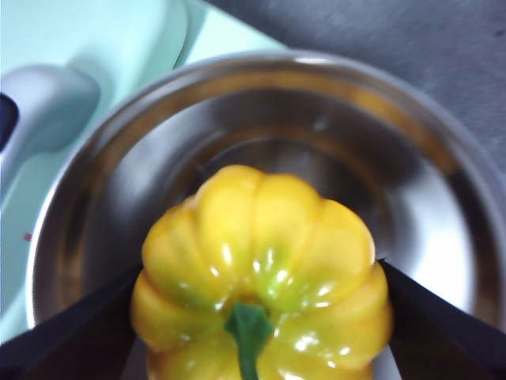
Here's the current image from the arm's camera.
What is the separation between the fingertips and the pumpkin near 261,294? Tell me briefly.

32 mm.

